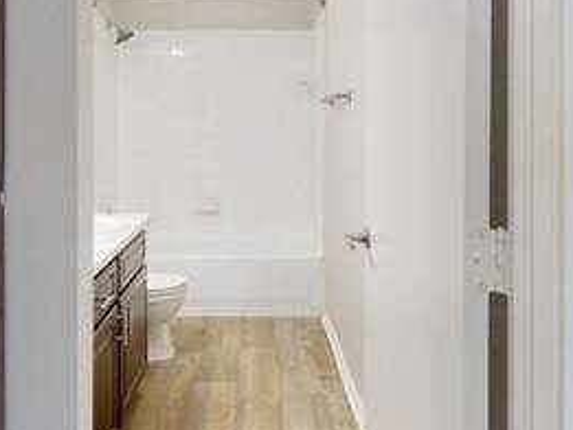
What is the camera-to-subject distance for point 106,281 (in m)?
2.55

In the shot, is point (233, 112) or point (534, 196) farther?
point (233, 112)

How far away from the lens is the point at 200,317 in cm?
489

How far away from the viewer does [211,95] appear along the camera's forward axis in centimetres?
534

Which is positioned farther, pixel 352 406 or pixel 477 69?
pixel 352 406

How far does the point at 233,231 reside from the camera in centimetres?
547

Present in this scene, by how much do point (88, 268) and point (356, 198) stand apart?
5.63ft

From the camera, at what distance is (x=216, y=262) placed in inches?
191

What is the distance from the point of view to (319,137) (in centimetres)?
526

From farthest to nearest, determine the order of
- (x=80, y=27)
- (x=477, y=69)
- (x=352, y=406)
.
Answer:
(x=352, y=406) → (x=80, y=27) → (x=477, y=69)

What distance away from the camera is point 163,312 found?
3.79m

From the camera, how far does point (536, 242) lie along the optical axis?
884mm

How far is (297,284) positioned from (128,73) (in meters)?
2.01

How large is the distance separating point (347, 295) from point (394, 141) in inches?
77.9

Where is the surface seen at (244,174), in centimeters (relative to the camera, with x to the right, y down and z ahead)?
(-32, -32, 543)

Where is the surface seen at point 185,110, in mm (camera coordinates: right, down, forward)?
(-768, -793, 5356)

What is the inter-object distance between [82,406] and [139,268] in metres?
1.58

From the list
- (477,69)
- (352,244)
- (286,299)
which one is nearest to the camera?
(477,69)

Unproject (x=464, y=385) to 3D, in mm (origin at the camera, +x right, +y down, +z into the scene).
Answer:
(259, 245, 1116)

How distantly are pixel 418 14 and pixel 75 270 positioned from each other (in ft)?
3.10

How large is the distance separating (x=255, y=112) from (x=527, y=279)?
459 centimetres

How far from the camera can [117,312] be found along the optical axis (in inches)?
109
